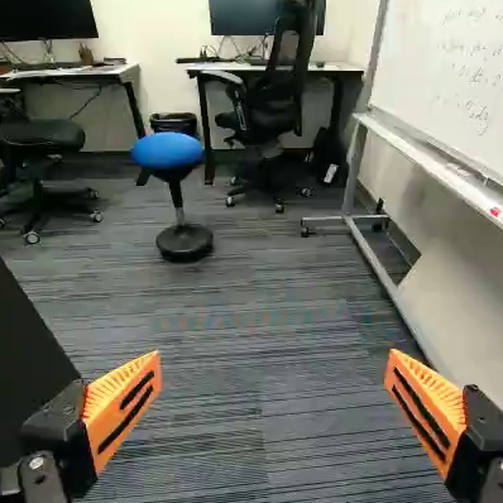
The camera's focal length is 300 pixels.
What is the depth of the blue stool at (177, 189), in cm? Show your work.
Physical size: about 62.4 cm
Edge pixels: (161, 133), (197, 259)
Apparent size = sqrt((197 - 161)^2 + (259 - 133)^2) = 131 px
Distance = focal length * physical size / apparent size = 300 * 62.4 / 131 = 142.9 cm
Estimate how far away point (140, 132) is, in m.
2.555
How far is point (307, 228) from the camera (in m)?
1.892
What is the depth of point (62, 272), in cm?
159.3
